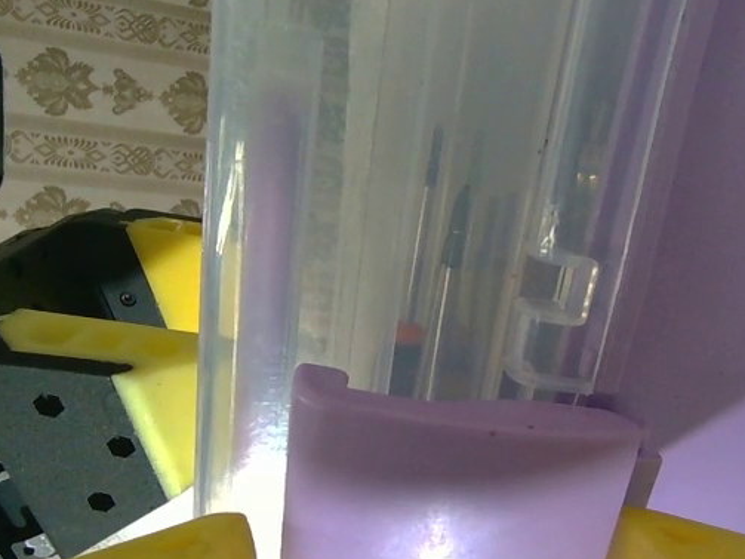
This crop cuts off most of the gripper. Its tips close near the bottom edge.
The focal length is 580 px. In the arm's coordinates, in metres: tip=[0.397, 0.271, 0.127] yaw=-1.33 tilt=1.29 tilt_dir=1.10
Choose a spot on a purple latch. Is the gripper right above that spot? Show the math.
Purple latch: at (453, 527)
Where the gripper would land: (429, 537)
Gap right in the image: about 0.015 m
Gap up in the image: about 0.003 m
Image right, in the arm's axes = (cos(yaw), sin(yaw)) = (cos(-1.33), sin(-1.33)) = (0.238, -0.971)
Image up, in the arm's axes = (-sin(yaw), cos(yaw)) = (0.971, 0.238)
Move = gap right * image right + gap up * image up = 0.015 * (0.238, -0.971) + 0.003 * (0.971, 0.238) = (0.006, -0.014) m
New position = tip + move = (0.397, 0.271) + (0.006, -0.014) = (0.403, 0.257) m
Distance to move = sqrt(0.006^2 + (-0.014)^2) = 0.015 m
Lined up (within 0.02 m)? 0.015 < 0.02, so yes
